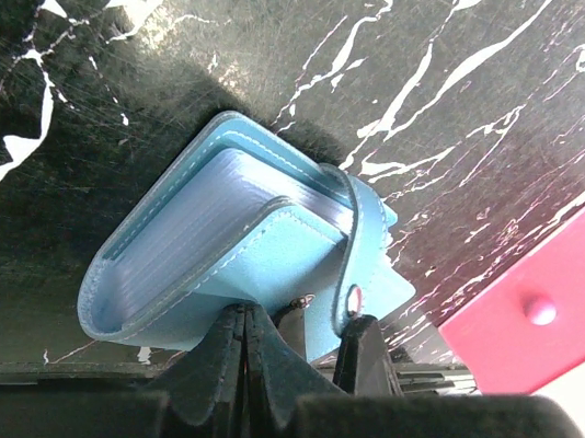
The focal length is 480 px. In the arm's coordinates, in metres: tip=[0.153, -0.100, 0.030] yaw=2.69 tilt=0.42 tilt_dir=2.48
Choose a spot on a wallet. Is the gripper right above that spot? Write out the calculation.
Wallet: pixel (254, 227)
Spot straight below the gripper: (213, 248)
Offset right in the picture ≈ 0.003 m
Offset up in the picture ≈ 0.042 m
Picture right, in the arm's axes = (cos(yaw), sin(yaw)) = (cos(2.69), sin(2.69)) = (-0.900, 0.436)
Picture up, in the arm's axes = (-sin(yaw), cos(yaw)) = (-0.436, -0.900)
Move = offset right × picture right + offset up × picture up = 0.003 × (-0.900, 0.436) + 0.042 × (-0.436, -0.900) = (-0.021, -0.036) m
Target = tip + move = (0.153, -0.100) + (-0.021, -0.036) = (0.132, -0.136) m
Distance to move = √((-0.021)² + (-0.036)²) = 0.042 m
Lined up (within 0.02 m)? 0.042 ≥ 0.02, so no
